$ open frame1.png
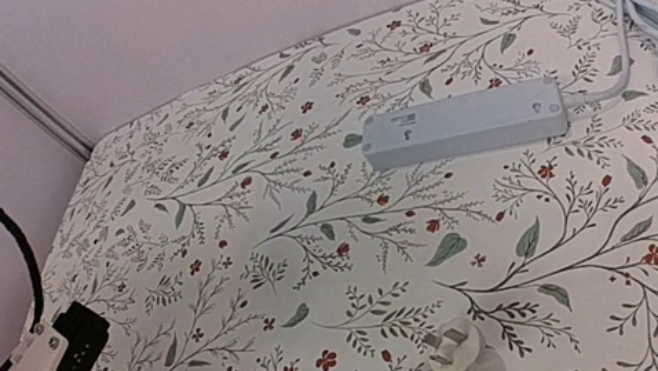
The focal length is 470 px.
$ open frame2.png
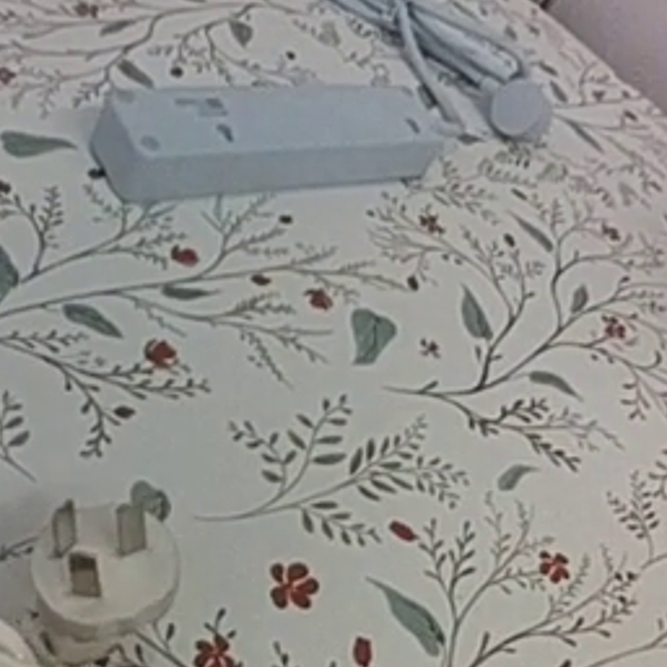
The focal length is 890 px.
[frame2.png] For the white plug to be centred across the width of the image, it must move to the right.
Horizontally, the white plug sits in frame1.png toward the right.
